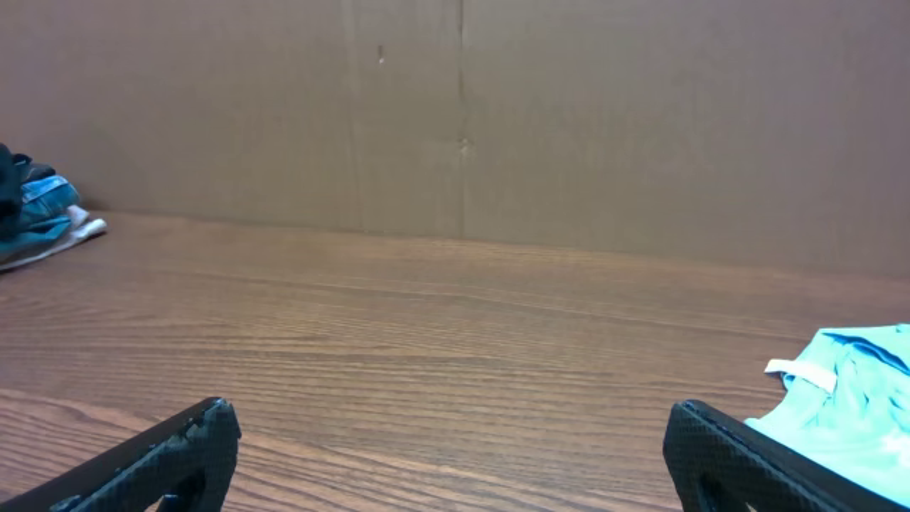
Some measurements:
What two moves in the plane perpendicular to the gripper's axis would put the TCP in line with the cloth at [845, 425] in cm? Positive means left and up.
-28.4, -17.9
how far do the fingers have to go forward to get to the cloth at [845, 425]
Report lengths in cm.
17.9
